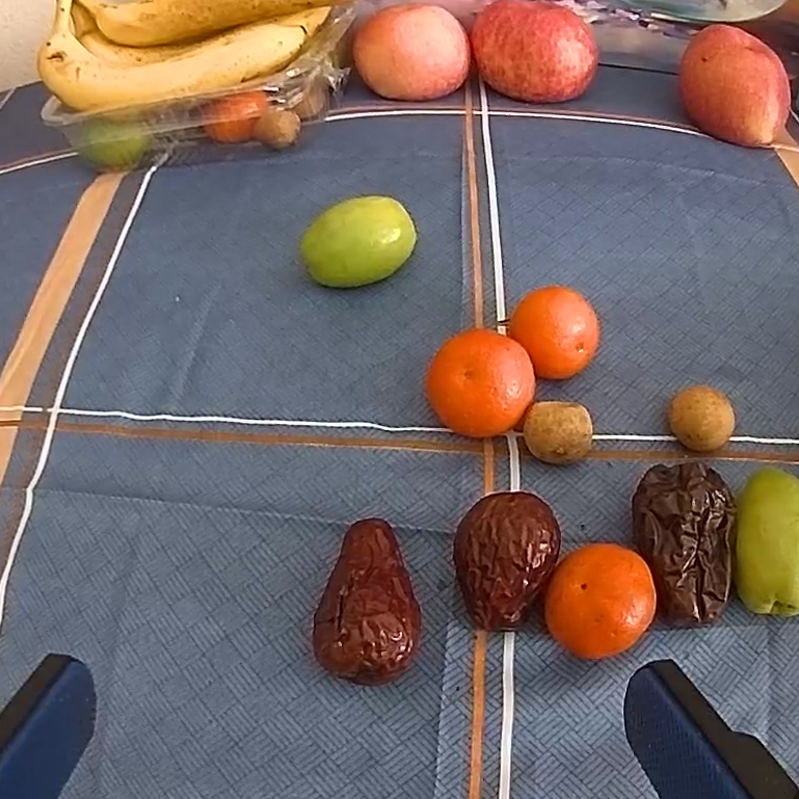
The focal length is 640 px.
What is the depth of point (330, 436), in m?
0.251
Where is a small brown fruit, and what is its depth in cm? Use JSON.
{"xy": [553, 429], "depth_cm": 21.8}
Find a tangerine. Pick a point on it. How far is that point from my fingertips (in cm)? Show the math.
Where the fingertips would meet: pixel (352, 637), depth: about 13.1 cm
Tangerine: pixel (478, 382), depth: about 22.0 cm
Ahead = object depth - fingertip depth = 22.0 - 13.1 = 8.9 cm
Right of the fingertips: about 4.4 cm
Down from the fingertips: about -6.6 cm
Distance = sqrt(ahead^2 + right^2 + down^2) = sqrt(8.9^2 + 4.4^2 + (-6.6)^2) = 11.9 cm
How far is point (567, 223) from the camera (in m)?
0.286
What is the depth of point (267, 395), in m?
0.264
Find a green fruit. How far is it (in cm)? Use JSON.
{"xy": [778, 518], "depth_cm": 18.1}
